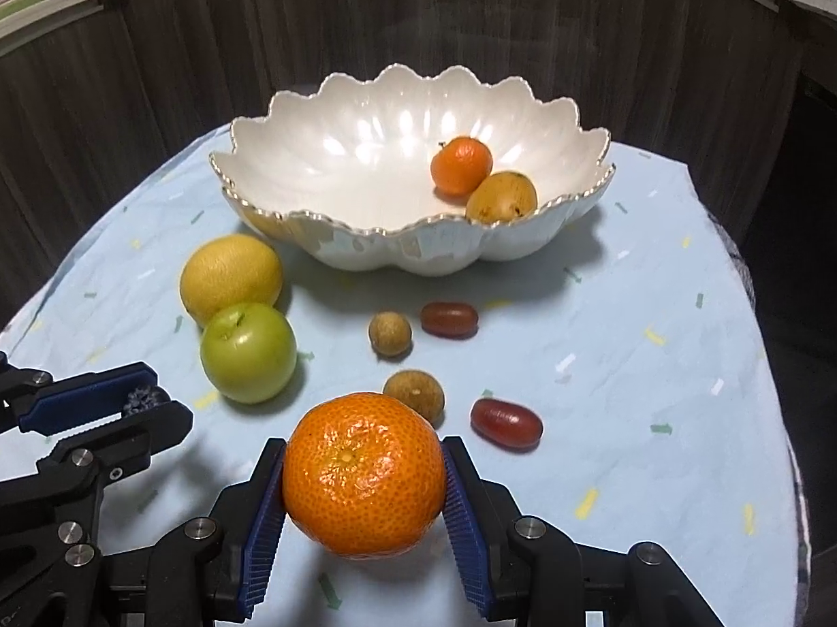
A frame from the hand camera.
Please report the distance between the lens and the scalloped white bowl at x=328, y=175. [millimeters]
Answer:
Maybe 340 mm.
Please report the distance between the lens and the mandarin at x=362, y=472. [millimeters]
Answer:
Maybe 94 mm.
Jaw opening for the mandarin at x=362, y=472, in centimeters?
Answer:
Somewhere near 4.1 cm.
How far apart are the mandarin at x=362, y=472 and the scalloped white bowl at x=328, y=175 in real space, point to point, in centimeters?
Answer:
Around 30.1 cm.
